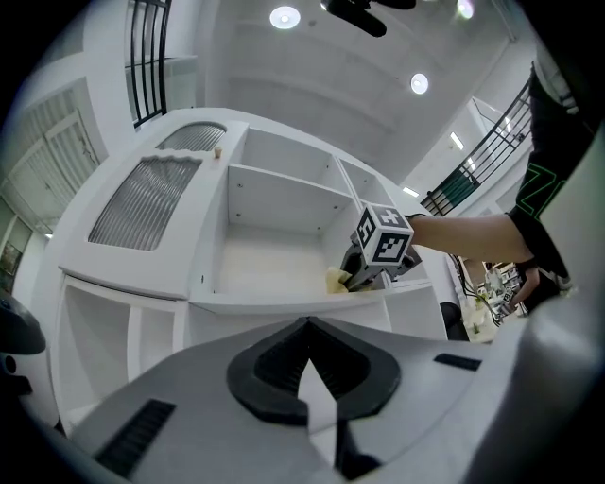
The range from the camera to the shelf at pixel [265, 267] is 473 mm.
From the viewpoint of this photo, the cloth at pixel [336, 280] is 284 mm away.
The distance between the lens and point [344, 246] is 477 mm.
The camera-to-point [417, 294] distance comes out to 461 mm.
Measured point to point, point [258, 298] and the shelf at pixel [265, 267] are 283 mm apart.
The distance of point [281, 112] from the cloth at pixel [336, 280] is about 3642 mm.
